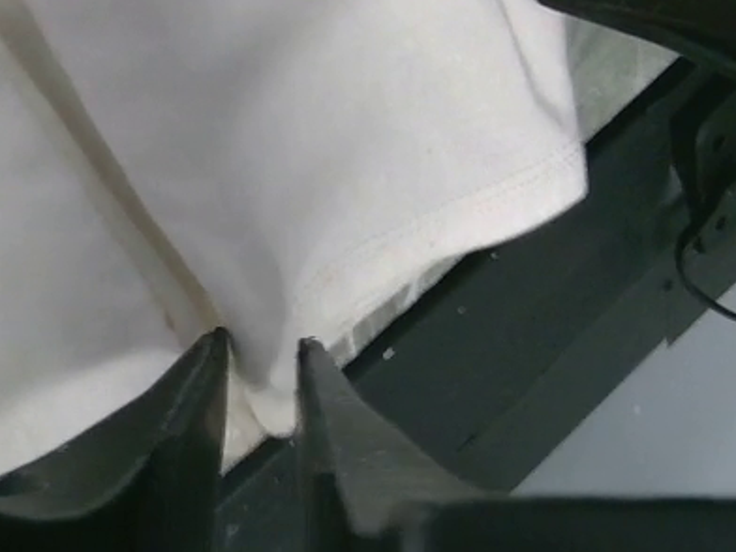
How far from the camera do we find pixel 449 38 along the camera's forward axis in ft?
0.52

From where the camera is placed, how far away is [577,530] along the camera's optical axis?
3.4 cm

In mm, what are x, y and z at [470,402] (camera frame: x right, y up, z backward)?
(33, -42, -247)

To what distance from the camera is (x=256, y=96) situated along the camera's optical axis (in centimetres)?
13.6

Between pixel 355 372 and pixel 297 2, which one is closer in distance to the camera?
pixel 297 2

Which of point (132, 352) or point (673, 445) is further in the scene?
point (673, 445)

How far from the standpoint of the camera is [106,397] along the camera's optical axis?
160 millimetres

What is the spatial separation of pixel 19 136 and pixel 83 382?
0.06 m

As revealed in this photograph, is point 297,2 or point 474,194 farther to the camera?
point 474,194

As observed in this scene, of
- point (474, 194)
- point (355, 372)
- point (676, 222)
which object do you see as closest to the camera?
point (474, 194)

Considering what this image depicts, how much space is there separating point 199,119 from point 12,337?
58 mm

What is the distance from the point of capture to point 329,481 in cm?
7.7

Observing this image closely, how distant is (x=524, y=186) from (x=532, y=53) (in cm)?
3.3

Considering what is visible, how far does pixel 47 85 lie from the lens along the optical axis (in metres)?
0.12

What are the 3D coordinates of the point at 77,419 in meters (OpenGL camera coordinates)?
(-0.065, -0.032, -0.158)

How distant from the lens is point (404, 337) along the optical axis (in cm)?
21.3

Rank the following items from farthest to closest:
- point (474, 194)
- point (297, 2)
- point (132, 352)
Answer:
point (474, 194), point (132, 352), point (297, 2)

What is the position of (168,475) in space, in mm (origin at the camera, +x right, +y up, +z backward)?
(-22, -22, -78)

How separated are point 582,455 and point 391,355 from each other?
15.3 cm

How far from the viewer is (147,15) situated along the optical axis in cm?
11.9

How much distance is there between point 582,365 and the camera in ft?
0.92

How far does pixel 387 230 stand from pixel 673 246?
0.15 meters

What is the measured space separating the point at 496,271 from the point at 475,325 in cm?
1.9
